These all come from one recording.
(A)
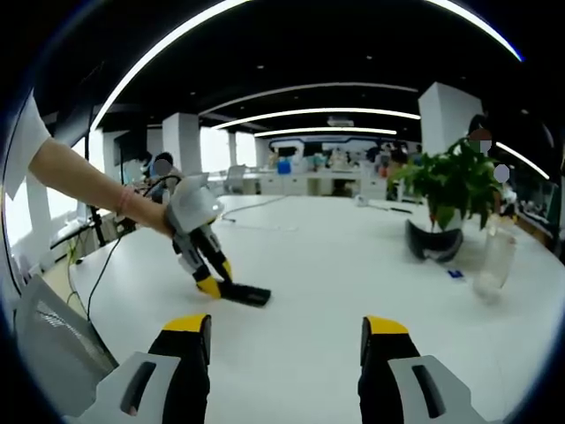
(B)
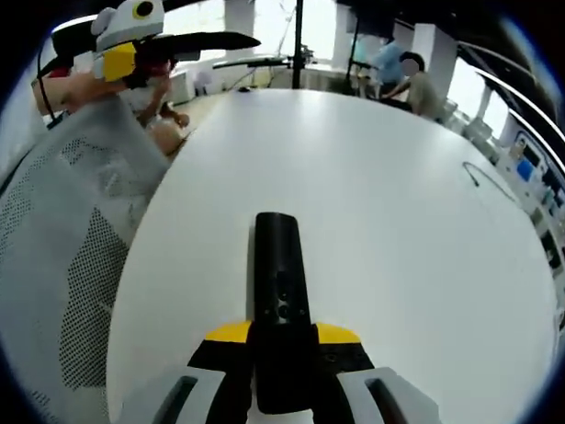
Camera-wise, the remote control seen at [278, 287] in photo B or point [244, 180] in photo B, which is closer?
the remote control seen at [278, 287] in photo B
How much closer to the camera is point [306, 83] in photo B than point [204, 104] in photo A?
63 cm
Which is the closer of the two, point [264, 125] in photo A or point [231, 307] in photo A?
point [231, 307] in photo A
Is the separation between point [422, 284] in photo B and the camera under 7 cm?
no
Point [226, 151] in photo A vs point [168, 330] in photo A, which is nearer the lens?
point [168, 330] in photo A
